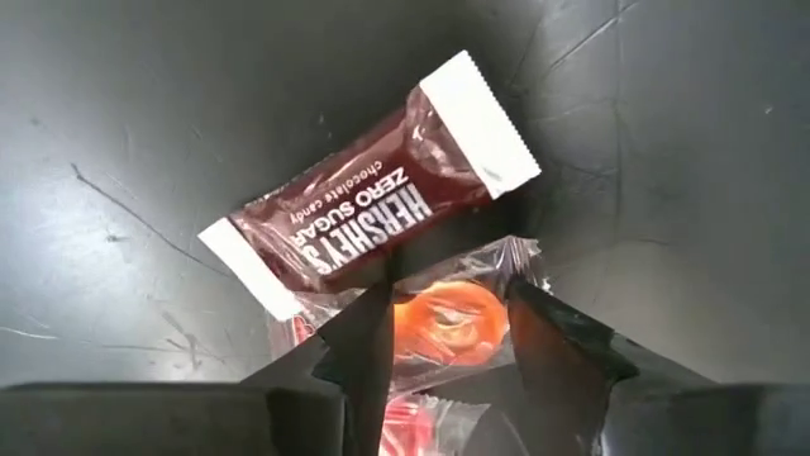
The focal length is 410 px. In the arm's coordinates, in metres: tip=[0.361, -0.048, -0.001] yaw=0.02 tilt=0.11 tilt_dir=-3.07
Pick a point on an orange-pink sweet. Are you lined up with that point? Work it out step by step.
Orange-pink sweet: at (446, 316)
Spot straight below the gripper: (450, 299)
Offset right in the picture ≈ -0.001 m
Offset up in the picture ≈ -0.003 m
Picture right, in the arm's axes = (cos(yaw), sin(yaw)) = (cos(0.02), sin(0.02)) = (1.000, 0.020)
Picture up, in the arm's axes = (-sin(yaw), cos(yaw)) = (-0.020, 1.000)
Move = offset right × picture right + offset up × picture up = -0.001 × (1.000, 0.020) + (-0.003) × (-0.020, 1.000) = (-0.001, -0.003) m
Target = tip + move = (0.361, -0.048) + (-0.001, -0.003) = (0.360, -0.051) m
Distance to move = √((-0.001)² + (-0.003)²) = 0.003 m
Lined up (within 0.02 m)? 0.003 < 0.02, so yes
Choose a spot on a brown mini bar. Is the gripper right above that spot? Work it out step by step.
Brown mini bar: at (367, 228)
Spot straight below the gripper: (450, 299)
Offset right in the picture ≈ -0.020 m
Offset up in the picture ≈ 0.021 m
Picture right, in the arm's axes = (cos(yaw), sin(yaw)) = (cos(0.02), sin(0.02)) = (1.000, 0.020)
Picture up, in the arm's axes = (-sin(yaw), cos(yaw)) = (-0.020, 1.000)
Move = offset right × picture right + offset up × picture up = -0.020 × (1.000, 0.020) + 0.021 × (-0.020, 1.000) = (-0.020, 0.021) m
Target = tip + move = (0.361, -0.048) + (-0.020, 0.021) = (0.341, -0.027) m
Distance to move = √((-0.020)² + 0.021²) = 0.029 m
Lined up (within 0.02 m)? 0.029 ≥ 0.02, so no
